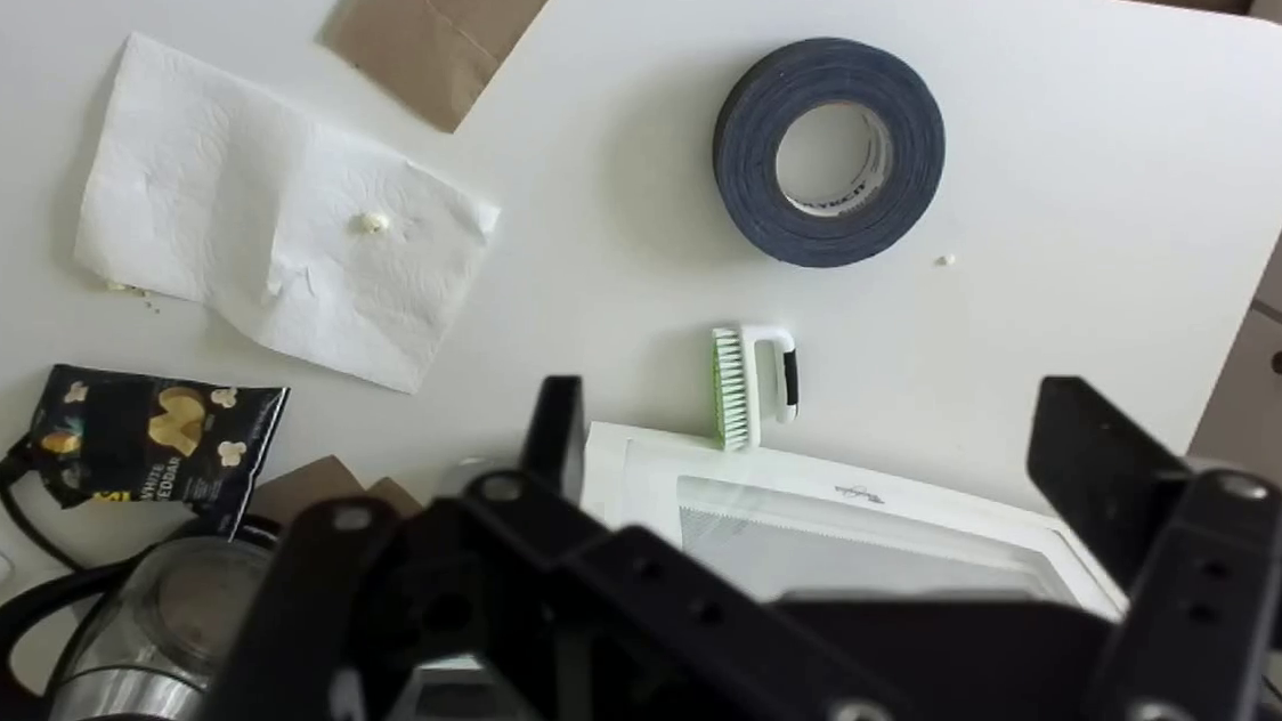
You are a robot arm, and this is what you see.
If a robot sorting these two by position mixed up its rule and ordered them right-to-left instead of left-to-right, which comes first, the tape roll located at <828, 150> or the kettle located at <156, 629>?
The tape roll
Scanning this photo from top to bottom, which of the tape roll located at <828, 150> or the kettle located at <156, 629> do you reach last?
The kettle
Which half of the picture would contain the kettle located at <156, 629>, right or left, after a flip that keeps the left and right edges where they are?
Left
Suppose the picture is drawn on a screen starting at its bottom row. Which shows up first, the tape roll located at <828, 150> or the kettle located at <156, 629>?
The kettle
